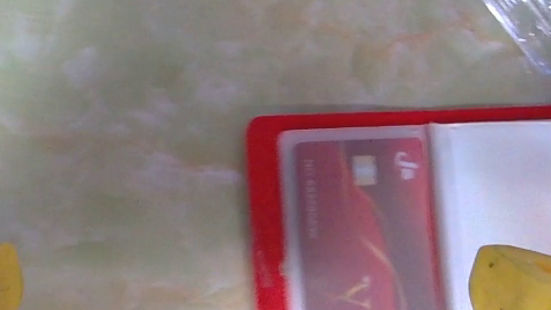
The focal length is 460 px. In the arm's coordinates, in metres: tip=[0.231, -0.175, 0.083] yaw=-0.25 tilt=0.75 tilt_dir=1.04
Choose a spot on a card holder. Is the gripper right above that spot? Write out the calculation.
Card holder: pixel (505, 176)
Where the gripper would land: (196, 220)
Gap right in the picture ≈ 0.126 m
Gap up in the picture ≈ 0.018 m
Picture right, in the arm's axes = (cos(yaw), sin(yaw)) = (cos(-0.25), sin(-0.25)) = (0.969, -0.247)
Picture up, in the arm's axes = (-sin(yaw), cos(yaw)) = (0.247, 0.969)
Move = gap right × picture right + gap up × picture up = 0.126 × (0.969, -0.247) + 0.018 × (0.247, 0.969) = (0.127, -0.014) m
New position = tip + move = (0.231, -0.175) + (0.127, -0.014) = (0.358, -0.189) m
Distance to move = √(0.127² + (-0.014)²) = 0.128 m
Lined up (within 0.02 m)? 0.128 ≥ 0.02, so no
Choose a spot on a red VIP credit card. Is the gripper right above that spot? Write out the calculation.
Red VIP credit card: pixel (363, 297)
Where the gripper would land: (196, 220)
Gap right in the picture ≈ 0.059 m
Gap up in the picture ≈ -0.026 m
Picture right, in the arm's axes = (cos(yaw), sin(yaw)) = (cos(-0.25), sin(-0.25)) = (0.969, -0.247)
Picture up, in the arm's axes = (-sin(yaw), cos(yaw)) = (0.247, 0.969)
Move = gap right × picture right + gap up × picture up = 0.059 × (0.969, -0.247) + (-0.026) × (0.247, 0.969) = (0.051, -0.040) m
New position = tip + move = (0.231, -0.175) + (0.051, -0.040) = (0.282, -0.215) m
Distance to move = √(0.051² + (-0.040)²) = 0.065 m
Lined up (within 0.02 m)? 0.065 ≥ 0.02, so no
